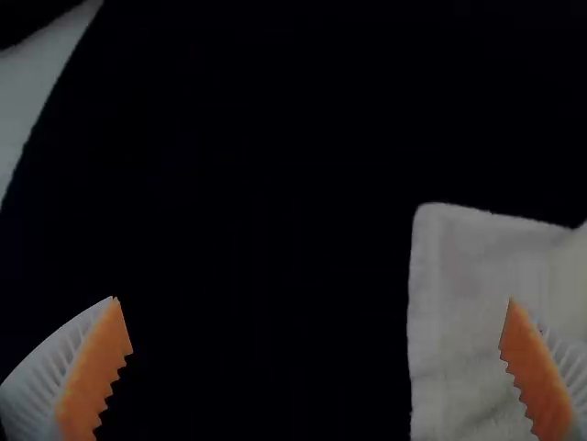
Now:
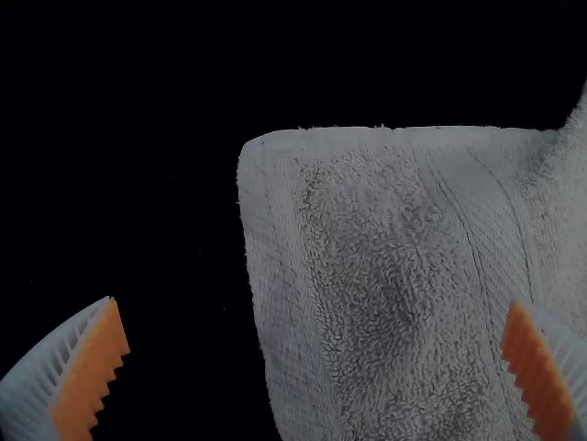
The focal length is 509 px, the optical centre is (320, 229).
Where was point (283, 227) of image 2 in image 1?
[432, 259]
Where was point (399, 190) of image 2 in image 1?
[489, 254]
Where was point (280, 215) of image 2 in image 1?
[431, 253]
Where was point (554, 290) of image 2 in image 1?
[554, 318]
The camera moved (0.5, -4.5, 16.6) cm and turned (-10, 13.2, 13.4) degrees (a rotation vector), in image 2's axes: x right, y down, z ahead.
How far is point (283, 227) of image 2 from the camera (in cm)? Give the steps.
In image 1: (432, 259)
Lens distortion: small
With the camera's turn undone = (432, 259) rotated by (10, -13.2, -13.4) degrees = (308, 158)
Shift in y = 158 - 227 = -69 px
Pixels from centre = 158 - 229 = -71 px
Depth = (focal length * move down - pixels from centre * move ahead) / shift = (509 * (-4.5) - (-71) * 16.6) / (-69) = (-2290.5 - (-1178.6)) / (-69) = -1111.9 / (-69) = 16.1 cm
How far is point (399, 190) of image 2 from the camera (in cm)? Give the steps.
In image 1: (489, 254)
Lens distortion: too large to triangulate
Estimated depth ≈ 16.3 cm
